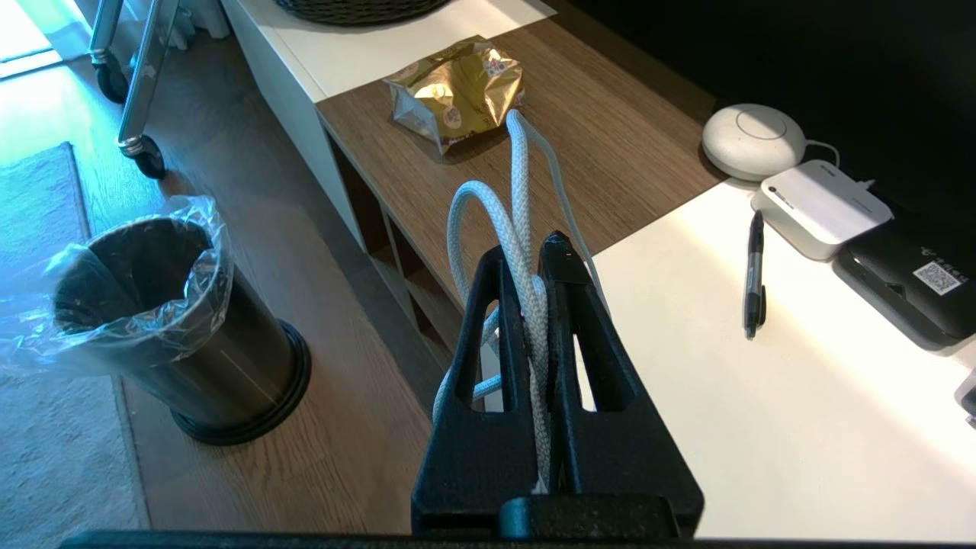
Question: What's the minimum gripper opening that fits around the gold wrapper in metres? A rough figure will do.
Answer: 0.10

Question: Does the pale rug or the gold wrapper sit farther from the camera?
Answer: pale rug

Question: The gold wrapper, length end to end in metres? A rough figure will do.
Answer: 0.15

